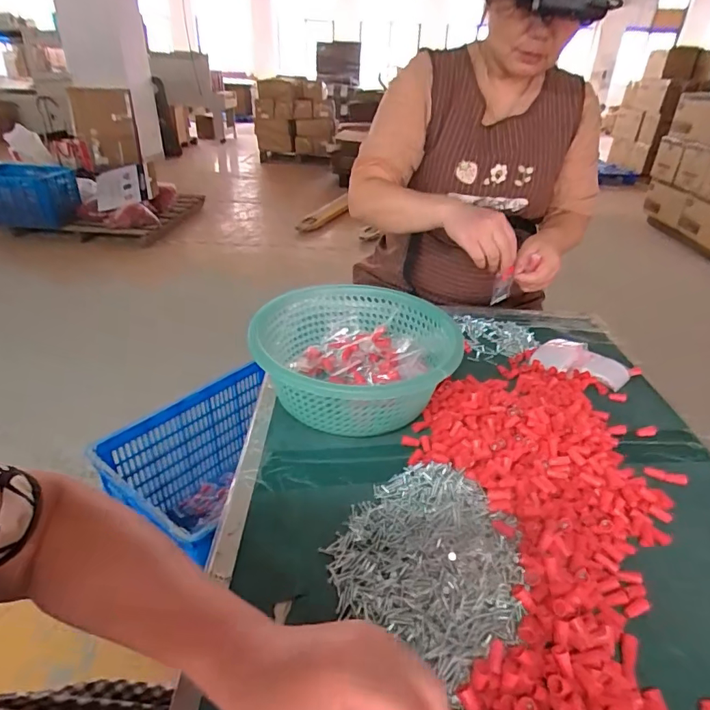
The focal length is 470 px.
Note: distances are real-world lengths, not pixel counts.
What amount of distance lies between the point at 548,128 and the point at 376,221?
40.8 cm

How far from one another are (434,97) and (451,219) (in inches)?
11.20

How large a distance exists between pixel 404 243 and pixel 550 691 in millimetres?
885

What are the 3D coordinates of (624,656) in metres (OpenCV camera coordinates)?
(0.214, 0.241, 0.372)

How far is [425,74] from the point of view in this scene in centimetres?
84.3

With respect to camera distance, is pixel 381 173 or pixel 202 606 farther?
pixel 381 173

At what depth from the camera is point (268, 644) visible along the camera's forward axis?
26.4cm

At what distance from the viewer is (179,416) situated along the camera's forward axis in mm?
1268

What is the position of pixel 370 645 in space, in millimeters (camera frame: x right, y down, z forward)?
(8, 153, 247)

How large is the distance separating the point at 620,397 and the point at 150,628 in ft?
2.166

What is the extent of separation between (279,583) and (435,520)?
15.9 centimetres

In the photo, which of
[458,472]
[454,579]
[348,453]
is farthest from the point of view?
[348,453]

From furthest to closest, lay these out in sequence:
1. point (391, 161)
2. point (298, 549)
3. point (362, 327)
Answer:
point (391, 161), point (362, 327), point (298, 549)

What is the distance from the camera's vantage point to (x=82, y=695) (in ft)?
1.422

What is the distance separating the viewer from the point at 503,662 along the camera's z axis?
342mm

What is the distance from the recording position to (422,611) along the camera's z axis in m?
0.381

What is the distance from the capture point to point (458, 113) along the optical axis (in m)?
0.895

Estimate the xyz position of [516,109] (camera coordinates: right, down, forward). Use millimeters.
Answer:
(337, -513, 978)

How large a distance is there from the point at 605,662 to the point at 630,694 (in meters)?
0.024

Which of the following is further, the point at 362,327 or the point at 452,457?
the point at 362,327

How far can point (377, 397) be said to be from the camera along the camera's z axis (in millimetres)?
509

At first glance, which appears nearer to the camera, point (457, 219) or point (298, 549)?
point (298, 549)

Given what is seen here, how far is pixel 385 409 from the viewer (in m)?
0.542
